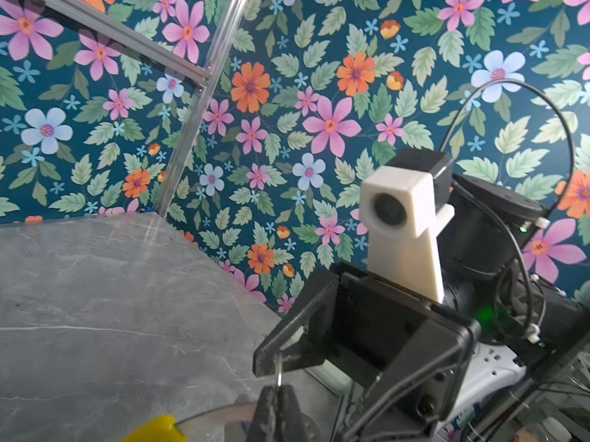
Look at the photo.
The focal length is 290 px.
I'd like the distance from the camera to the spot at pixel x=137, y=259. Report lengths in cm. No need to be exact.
The spot at pixel x=137, y=259 sits about 64 centimeters away.
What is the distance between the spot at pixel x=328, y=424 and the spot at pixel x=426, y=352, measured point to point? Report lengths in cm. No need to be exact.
They're about 49 centimeters apart.
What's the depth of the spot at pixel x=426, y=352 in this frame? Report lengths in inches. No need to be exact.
It's about 6 inches away.
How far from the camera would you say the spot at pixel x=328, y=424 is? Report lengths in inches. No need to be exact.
The spot at pixel x=328, y=424 sits about 21 inches away.
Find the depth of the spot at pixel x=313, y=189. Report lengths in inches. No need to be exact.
The camera is 30 inches from the spot at pixel x=313, y=189.
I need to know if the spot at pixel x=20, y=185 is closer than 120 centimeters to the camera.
Yes
